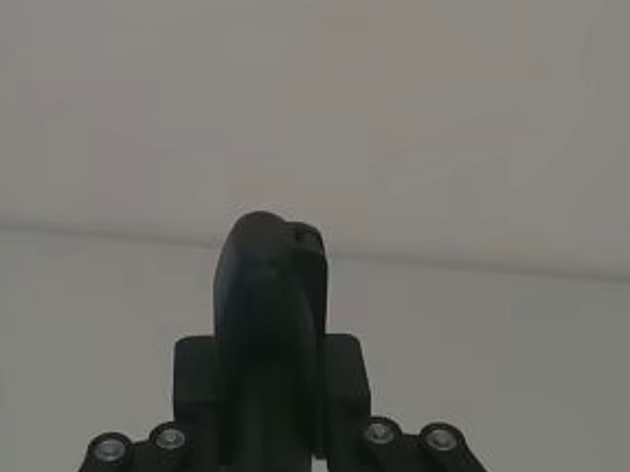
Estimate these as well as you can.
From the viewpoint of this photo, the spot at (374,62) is 51 centimeters away.
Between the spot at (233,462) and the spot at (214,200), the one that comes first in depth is the spot at (233,462).
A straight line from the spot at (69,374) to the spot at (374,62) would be 25 centimeters long.
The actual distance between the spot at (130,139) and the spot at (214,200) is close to 7 centimeters.
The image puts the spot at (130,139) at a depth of 56 centimeters.
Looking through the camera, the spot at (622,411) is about 43 centimeters away.
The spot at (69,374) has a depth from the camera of 42 centimeters.
